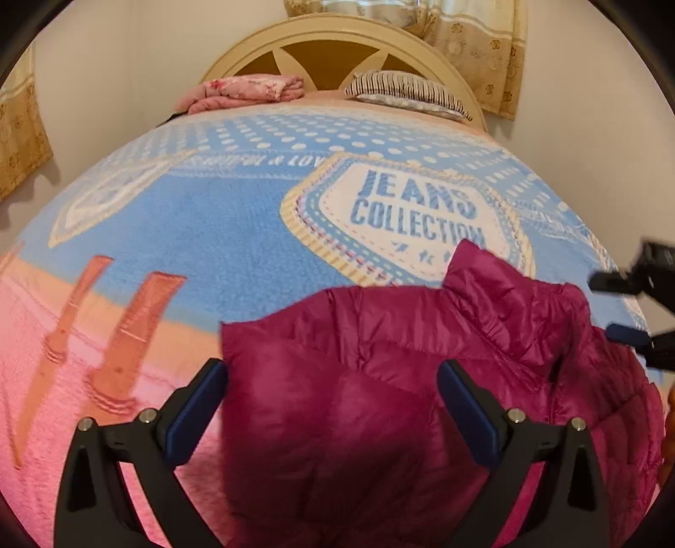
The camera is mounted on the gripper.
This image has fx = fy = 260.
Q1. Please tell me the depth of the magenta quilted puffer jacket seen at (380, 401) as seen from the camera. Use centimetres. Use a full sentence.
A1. The scene depth at the magenta quilted puffer jacket seen at (380, 401) is 12.1 cm.

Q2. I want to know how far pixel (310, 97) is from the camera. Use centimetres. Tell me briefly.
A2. The image puts pixel (310, 97) at a depth of 100.7 cm.

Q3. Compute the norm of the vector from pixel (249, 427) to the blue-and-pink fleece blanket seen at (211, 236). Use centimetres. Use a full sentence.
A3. The distance of pixel (249, 427) from the blue-and-pink fleece blanket seen at (211, 236) is about 20.5 cm.

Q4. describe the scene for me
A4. A magenta puffer jacket lies on a bed with a blue and pink printed cover, with black gripper fingers in the foreground and pillows and folded bedding near a rounded headboard.

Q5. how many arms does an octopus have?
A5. An octopus has eight arms.

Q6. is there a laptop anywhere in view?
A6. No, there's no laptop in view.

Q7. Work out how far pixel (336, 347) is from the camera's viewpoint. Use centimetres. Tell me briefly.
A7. The camera sees pixel (336, 347) at a depth of 14.1 cm.

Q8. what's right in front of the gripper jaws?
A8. a magenta quilted puffer jacket

